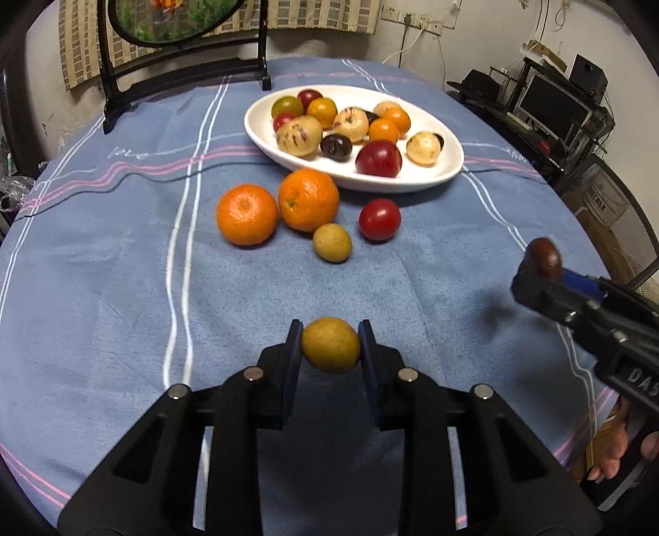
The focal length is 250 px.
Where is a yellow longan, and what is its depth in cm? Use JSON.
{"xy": [330, 346], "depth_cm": 10.4}
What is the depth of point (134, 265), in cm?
15.4
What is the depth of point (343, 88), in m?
0.323
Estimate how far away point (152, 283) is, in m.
0.148
